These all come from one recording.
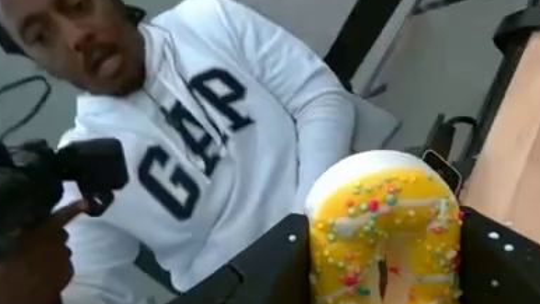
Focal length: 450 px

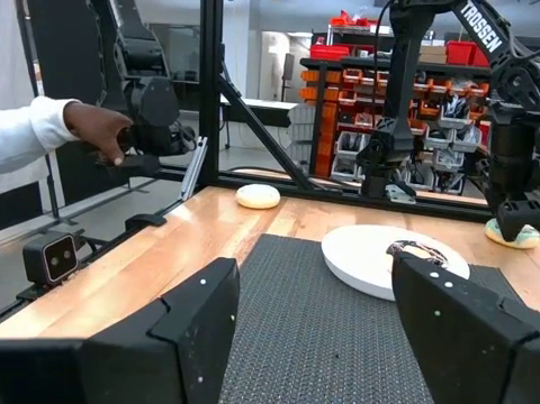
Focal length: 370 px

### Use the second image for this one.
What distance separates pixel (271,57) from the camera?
431 cm

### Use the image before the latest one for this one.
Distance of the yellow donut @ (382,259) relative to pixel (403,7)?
249 cm

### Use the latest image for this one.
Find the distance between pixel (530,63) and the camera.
48 cm

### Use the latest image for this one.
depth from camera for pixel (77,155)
254 cm

